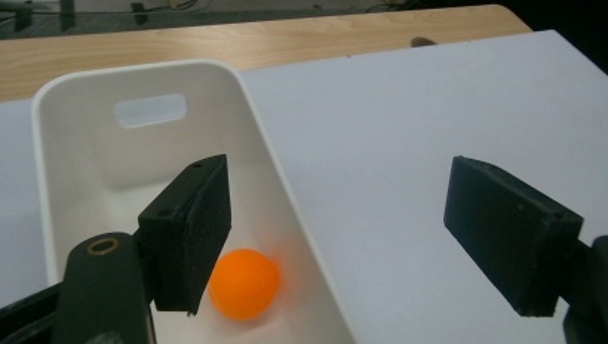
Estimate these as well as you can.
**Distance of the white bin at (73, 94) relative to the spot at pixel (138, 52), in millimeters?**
Around 202 millimeters, point to point.

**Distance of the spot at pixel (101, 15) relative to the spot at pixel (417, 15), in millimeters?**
Around 1408 millimeters, point to point.

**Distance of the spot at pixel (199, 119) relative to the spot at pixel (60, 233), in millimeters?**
Around 109 millimeters, point to point.

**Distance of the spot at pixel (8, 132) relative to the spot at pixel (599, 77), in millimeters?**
Around 693 millimeters, point to point.

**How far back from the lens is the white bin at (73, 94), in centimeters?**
Depth: 16.5 centimeters.

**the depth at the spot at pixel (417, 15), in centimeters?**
The camera is 49.2 centimeters from the spot at pixel (417, 15).

